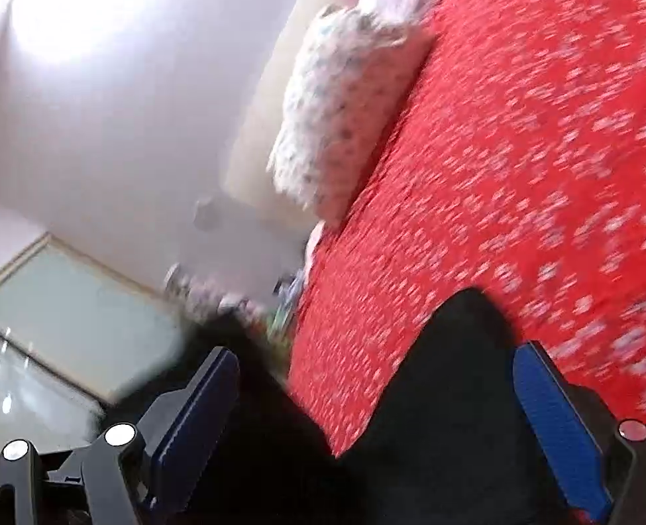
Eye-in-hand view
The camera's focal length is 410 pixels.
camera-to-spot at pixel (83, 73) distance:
1.9 metres
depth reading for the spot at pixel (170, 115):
2.0 metres
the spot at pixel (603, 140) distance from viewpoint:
0.2 metres
